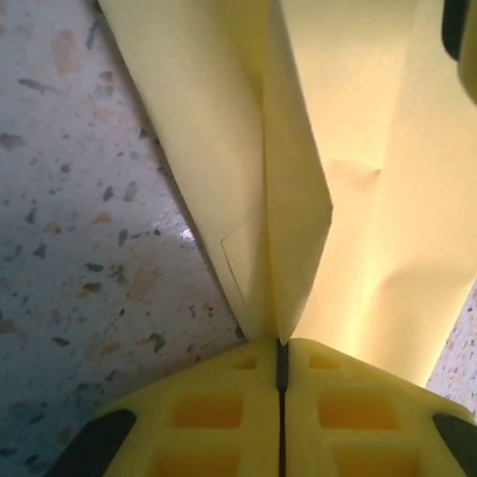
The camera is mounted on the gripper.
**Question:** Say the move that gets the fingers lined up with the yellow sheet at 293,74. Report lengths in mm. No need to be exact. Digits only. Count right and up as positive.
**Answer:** [1, 56]

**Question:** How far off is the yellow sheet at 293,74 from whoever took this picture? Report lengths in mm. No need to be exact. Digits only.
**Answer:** 79

